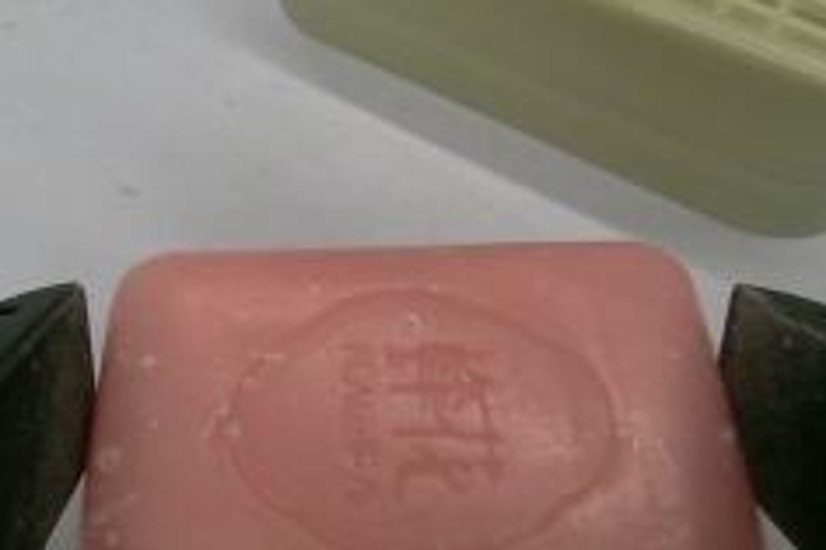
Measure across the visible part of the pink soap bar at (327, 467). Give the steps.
True size ≈ 6.7 cm
Opposite edges: (88, 473), (739, 457)
Size in the image = √((739 - 88)² + (473 - 457)²) = 651 px
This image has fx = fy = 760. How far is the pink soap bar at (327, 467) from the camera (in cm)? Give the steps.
Depth = focal length · true size / size in the image = 760 · 6.7 / 651 = 7.8 cm
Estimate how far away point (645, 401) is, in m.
0.079
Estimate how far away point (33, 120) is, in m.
0.146
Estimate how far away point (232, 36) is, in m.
0.157
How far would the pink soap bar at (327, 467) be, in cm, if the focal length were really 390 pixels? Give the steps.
Depth = focal length · true size / size in the image = 390 · 6.7 / 651 = 4.0 cm
